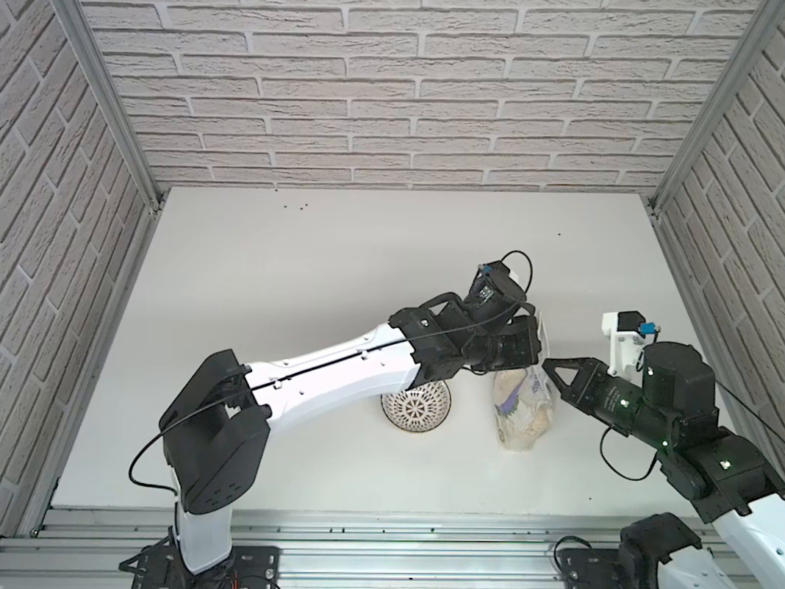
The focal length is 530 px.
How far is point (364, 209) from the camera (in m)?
1.219
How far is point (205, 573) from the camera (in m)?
0.630
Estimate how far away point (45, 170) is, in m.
0.869
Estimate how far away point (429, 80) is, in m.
1.029
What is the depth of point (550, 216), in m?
1.221
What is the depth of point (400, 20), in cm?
93.5
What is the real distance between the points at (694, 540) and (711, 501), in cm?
18.0
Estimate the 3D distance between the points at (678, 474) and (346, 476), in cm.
49.2
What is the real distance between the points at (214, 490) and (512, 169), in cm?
94.5
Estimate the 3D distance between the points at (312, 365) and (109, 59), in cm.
80.6
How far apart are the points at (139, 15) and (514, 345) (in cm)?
83.5
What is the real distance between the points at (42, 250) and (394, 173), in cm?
69.9
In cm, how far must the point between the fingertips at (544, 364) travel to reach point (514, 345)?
10.5
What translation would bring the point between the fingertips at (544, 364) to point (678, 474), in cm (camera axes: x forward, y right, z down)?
-22.2, 6.8, 6.4
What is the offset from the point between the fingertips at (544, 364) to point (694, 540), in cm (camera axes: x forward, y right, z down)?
-11.4, 14.8, 19.0
